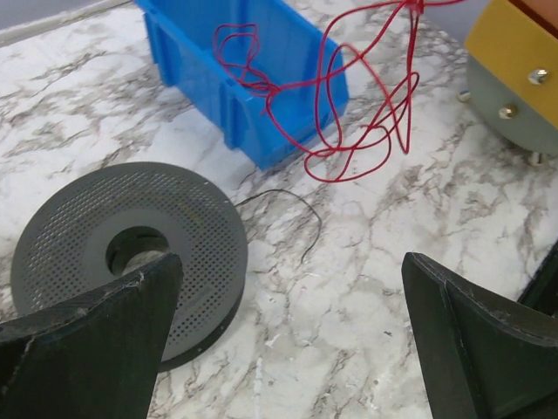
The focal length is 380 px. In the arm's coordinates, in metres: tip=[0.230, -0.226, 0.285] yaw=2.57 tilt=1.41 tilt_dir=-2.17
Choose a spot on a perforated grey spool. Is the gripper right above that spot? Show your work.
Perforated grey spool: pixel (135, 209)
Spot straight below the gripper: (255, 369)
Gap right in the image ≈ -0.128 m
Gap up in the image ≈ 0.131 m
Image right, in the arm's axes = (cos(yaw), sin(yaw)) = (cos(2.57), sin(2.57)) = (-0.841, 0.541)
Image up, in the arm's axes = (-sin(yaw), cos(yaw)) = (-0.541, -0.841)
Move = gap right × image right + gap up × image up = -0.128 × (-0.841, 0.541) + 0.131 × (-0.541, -0.841) = (0.037, -0.179) m
New position = tip + move = (0.230, -0.226) + (0.037, -0.179) = (0.267, -0.405) m
Distance to move = √(0.037² + (-0.179)²) = 0.183 m
Lined up (within 0.02 m)? 0.183 ≥ 0.02, so no
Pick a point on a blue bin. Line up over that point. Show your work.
Blue bin: pixel (250, 131)
Spot straight below the gripper: (255, 369)
Gap right in the image ≈ -0.027 m
Gap up in the image ≈ 0.240 m
Image right, in the arm's axes = (cos(yaw), sin(yaw)) = (cos(2.57), sin(2.57)) = (-0.841, 0.541)
Image up, in the arm's axes = (-sin(yaw), cos(yaw)) = (-0.541, -0.841)
Move = gap right × image right + gap up × image up = -0.027 × (-0.841, 0.541) + 0.240 × (-0.541, -0.841) = (-0.107, -0.216) m
New position = tip + move = (0.230, -0.226) + (-0.107, -0.216) = (0.123, -0.442) m
Distance to move = √((-0.107)² + (-0.216)²) = 0.241 m
Lined up before the move (within 0.02 m)? 0.241 ≥ 0.02, so no
